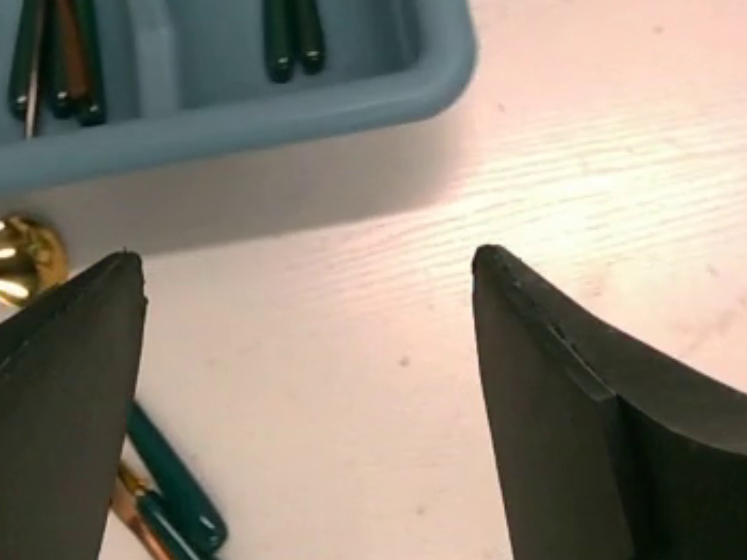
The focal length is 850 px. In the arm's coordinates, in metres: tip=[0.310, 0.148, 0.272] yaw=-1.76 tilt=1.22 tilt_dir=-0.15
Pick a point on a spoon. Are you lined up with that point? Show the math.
Spoon: at (20, 258)
Going straight down, the gripper lands at: (397, 384)
Gap right in the picture ≈ -0.173 m
Gap up in the picture ≈ 0.059 m
Picture right, in the arm's axes = (cos(yaw), sin(yaw)) = (cos(-1.76), sin(-1.76)) = (-0.188, -0.982)
Picture up, in the arm's axes = (-sin(yaw), cos(yaw)) = (0.982, -0.188)
Move = gap right × picture right + gap up × picture up = -0.173 × (-0.188, -0.982) + 0.059 × (0.982, -0.188) = (0.090, 0.159) m
Target = tip + move = (0.310, 0.148) + (0.090, 0.159) = (0.400, 0.307) m
Length of the move = √(0.090² + 0.159²) = 0.183 m
Lined up (within 0.02 m)? 0.183 ≥ 0.02, so no
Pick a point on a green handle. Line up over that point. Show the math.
Green handle: at (192, 507)
Going straight down, the gripper lands at: (397, 384)
Gap right in the picture ≈ -0.090 m
Gap up in the picture ≈ -0.051 m
Picture right, in the arm's axes = (cos(yaw), sin(yaw)) = (cos(-1.76), sin(-1.76)) = (-0.188, -0.982)
Picture up, in the arm's axes = (-sin(yaw), cos(yaw)) = (0.982, -0.188)
Move = gap right × picture right + gap up × picture up = -0.090 × (-0.188, -0.982) + (-0.051) × (0.982, -0.188) = (-0.033, 0.098) m
Target = tip + move = (0.310, 0.148) + (-0.033, 0.098) = (0.277, 0.246) m
Length of the move = √((-0.033)² + 0.098²) = 0.103 m
Lined up before moving (within 0.02 m)? 0.103 ≥ 0.02, so no
